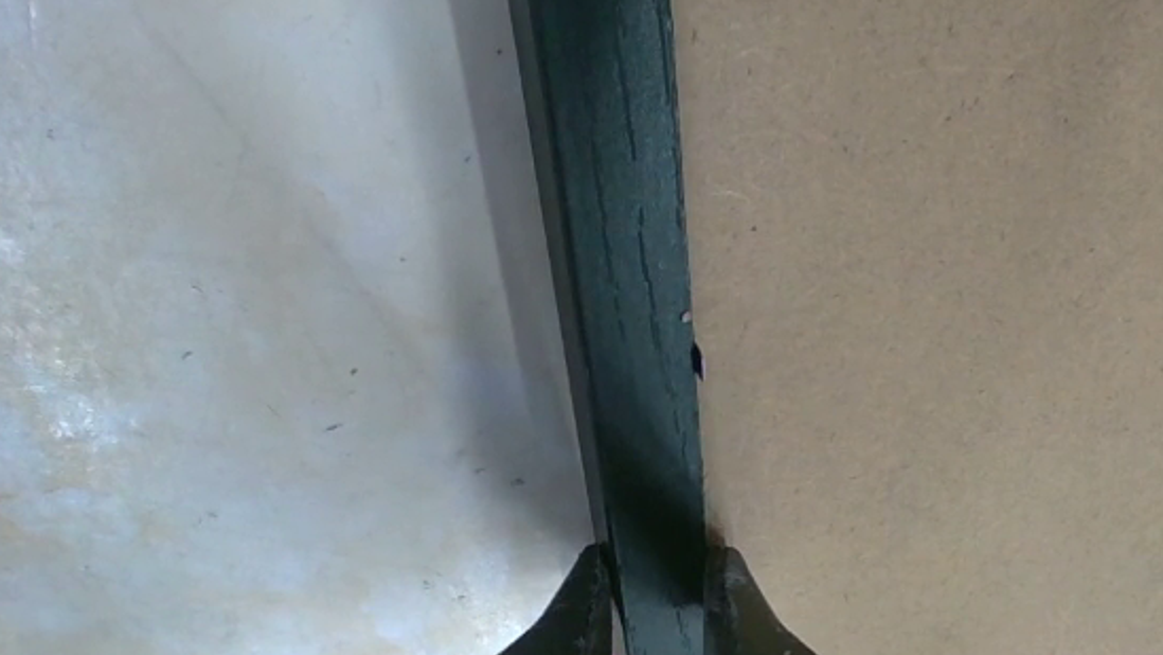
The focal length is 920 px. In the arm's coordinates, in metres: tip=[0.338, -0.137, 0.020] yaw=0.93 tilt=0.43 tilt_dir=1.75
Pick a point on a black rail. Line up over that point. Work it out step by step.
Black rail: pixel (606, 200)
Going straight down, the gripper lands at: (661, 572)
Offset right in the picture ≈ -0.008 m
Offset up in the picture ≈ 0.063 m
Picture right, in the arm's axes = (cos(yaw), sin(yaw)) = (cos(0.93), sin(0.93)) = (0.598, 0.802)
Picture up, in the arm's axes = (-sin(yaw), cos(yaw)) = (-0.802, 0.598)
Move = offset right · picture right + offset up · picture up = -0.008 · (0.598, 0.802) + 0.063 · (-0.802, 0.598) = (-0.055, 0.031) m
Target = tip + move = (0.338, -0.137) + (-0.055, 0.031) = (0.283, -0.106) m
Length of the move = √((-0.055)² + 0.031²) = 0.063 m
Lined up before the move (within 0.02 m)? 0.063 ≥ 0.02, so no
